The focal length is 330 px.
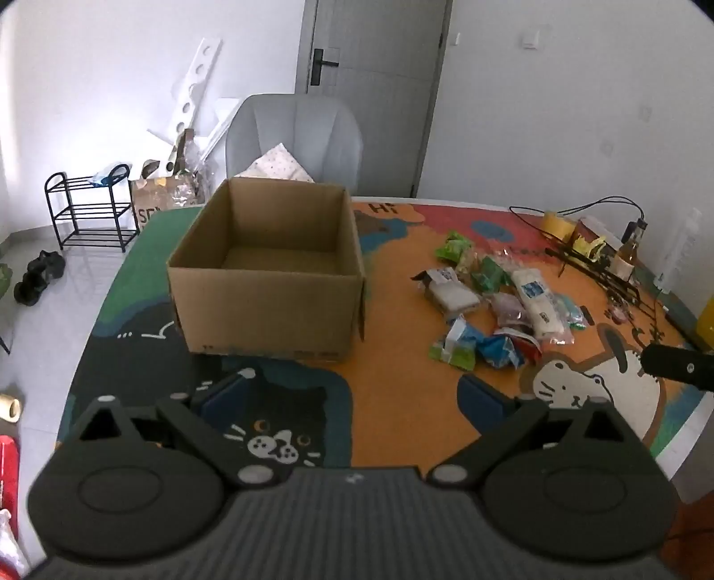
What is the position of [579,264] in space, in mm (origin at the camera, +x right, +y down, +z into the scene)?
(480, -72, 586)

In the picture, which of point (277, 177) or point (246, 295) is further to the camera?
point (277, 177)

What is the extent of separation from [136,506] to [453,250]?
1.662ft

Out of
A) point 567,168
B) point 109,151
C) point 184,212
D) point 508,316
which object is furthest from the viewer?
point 109,151

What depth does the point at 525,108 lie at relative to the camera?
1116mm

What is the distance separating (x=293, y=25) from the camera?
1.382 meters

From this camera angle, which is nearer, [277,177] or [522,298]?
[522,298]

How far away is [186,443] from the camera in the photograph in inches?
2.73

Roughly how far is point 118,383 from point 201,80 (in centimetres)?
184.9

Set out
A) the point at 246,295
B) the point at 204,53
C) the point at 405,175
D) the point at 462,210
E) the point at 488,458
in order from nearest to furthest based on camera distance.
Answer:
the point at 488,458, the point at 246,295, the point at 462,210, the point at 204,53, the point at 405,175

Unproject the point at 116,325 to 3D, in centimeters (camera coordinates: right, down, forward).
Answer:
(-26.0, 2.9, 29.6)

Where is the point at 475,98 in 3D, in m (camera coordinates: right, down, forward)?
(0.647, -1.066, 1.451)

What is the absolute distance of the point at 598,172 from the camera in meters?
0.837

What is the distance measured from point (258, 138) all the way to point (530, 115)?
1105mm

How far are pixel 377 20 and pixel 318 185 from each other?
72.42 inches

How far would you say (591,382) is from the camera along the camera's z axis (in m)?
0.335

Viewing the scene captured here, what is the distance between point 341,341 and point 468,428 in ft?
0.459

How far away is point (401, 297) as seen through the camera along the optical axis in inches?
16.53

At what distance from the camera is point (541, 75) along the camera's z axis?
97.7 cm

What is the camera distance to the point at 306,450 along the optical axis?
0.768 feet

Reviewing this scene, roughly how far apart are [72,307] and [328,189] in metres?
1.638

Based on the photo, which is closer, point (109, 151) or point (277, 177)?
point (277, 177)

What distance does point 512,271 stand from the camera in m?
0.464
